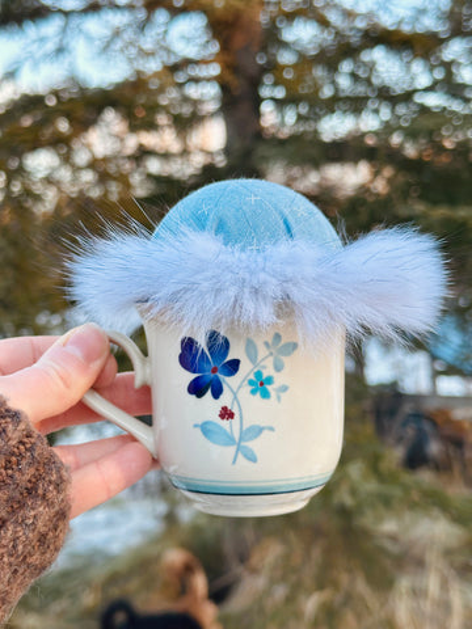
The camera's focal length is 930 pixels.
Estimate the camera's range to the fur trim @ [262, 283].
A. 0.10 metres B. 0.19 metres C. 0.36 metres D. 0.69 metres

C

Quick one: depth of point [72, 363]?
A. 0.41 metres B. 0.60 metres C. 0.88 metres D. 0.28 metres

A

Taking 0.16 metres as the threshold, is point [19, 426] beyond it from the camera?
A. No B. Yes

B

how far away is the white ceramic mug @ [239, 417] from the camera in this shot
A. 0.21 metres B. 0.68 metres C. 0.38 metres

C

